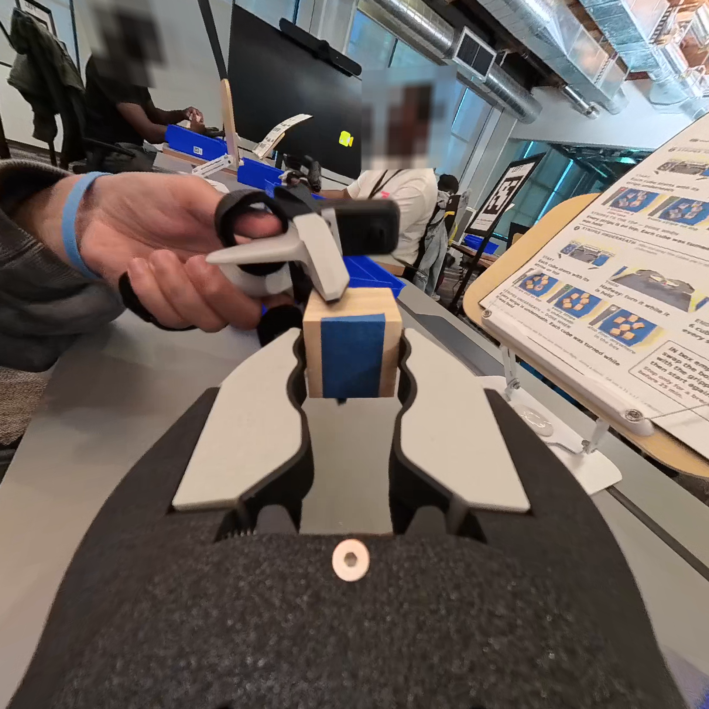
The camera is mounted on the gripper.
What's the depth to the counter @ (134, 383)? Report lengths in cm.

29.1

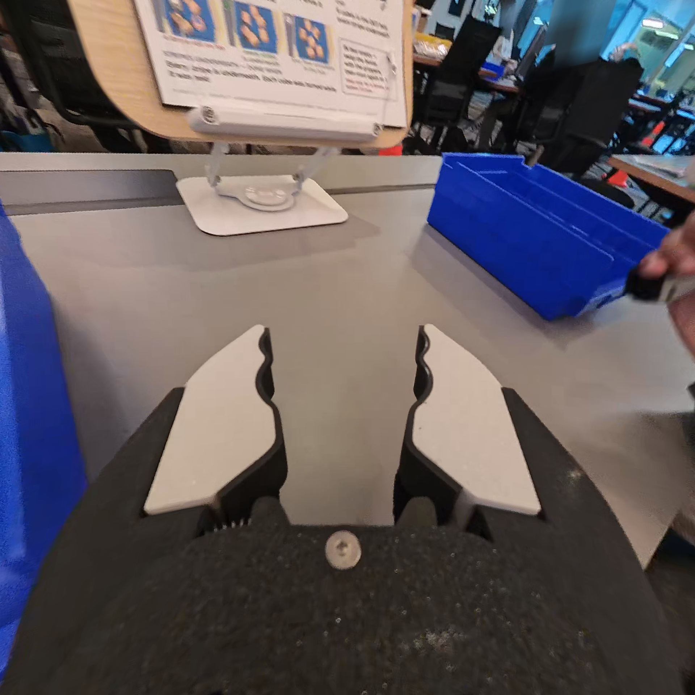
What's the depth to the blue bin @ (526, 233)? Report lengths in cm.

37.2

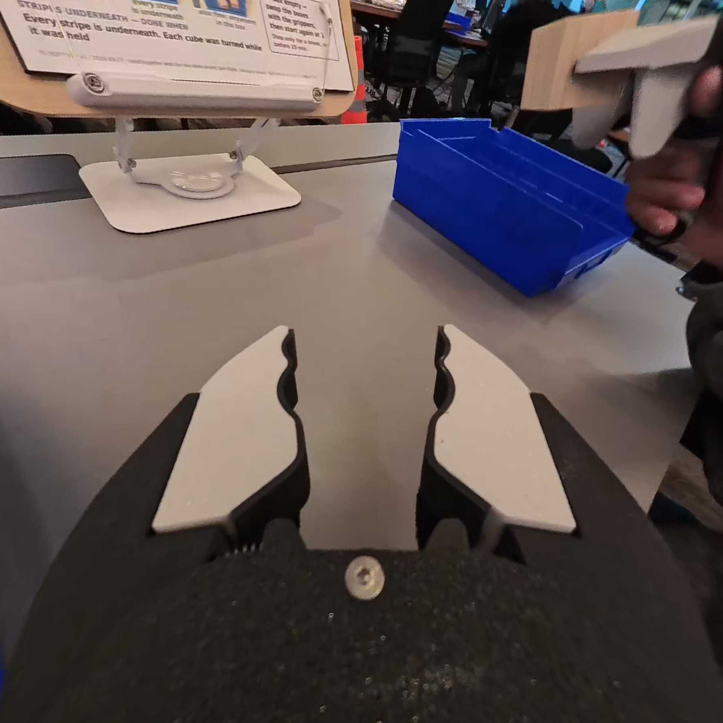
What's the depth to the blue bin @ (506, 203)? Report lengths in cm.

35.9

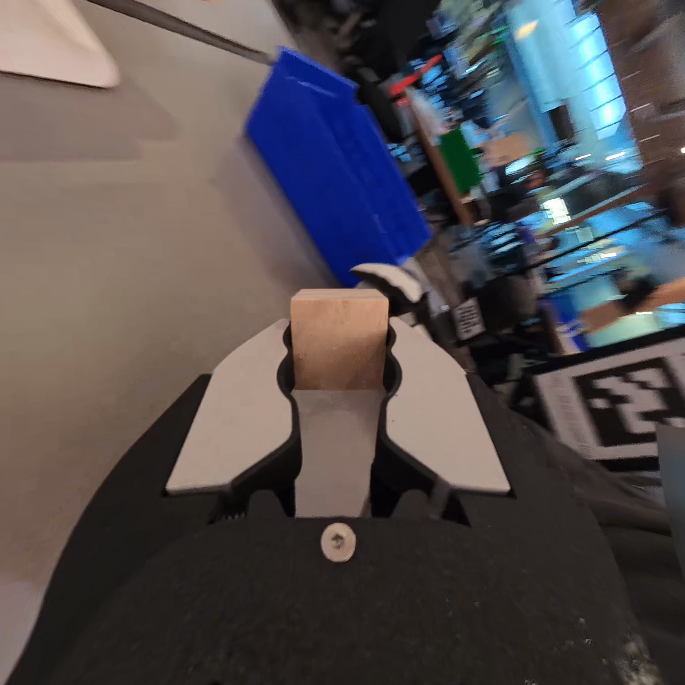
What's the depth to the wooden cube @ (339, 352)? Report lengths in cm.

11.6

